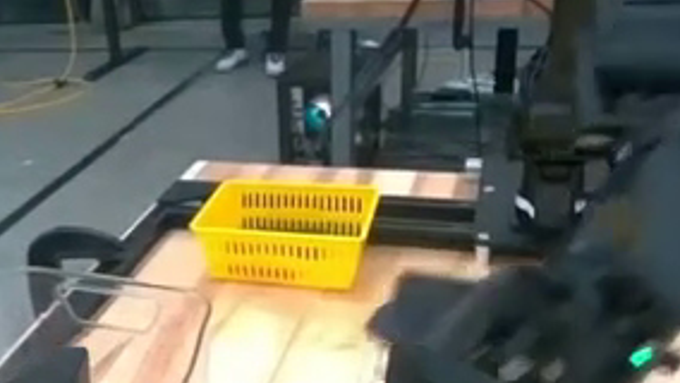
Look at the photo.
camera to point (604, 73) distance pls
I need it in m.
Approximately 0.339 metres.
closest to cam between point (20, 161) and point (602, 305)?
Point (602, 305).
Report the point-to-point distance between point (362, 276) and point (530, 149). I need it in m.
Approximately 0.178 metres.
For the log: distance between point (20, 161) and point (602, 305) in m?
Approximately 3.587 metres.
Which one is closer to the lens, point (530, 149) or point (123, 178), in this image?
Point (530, 149).
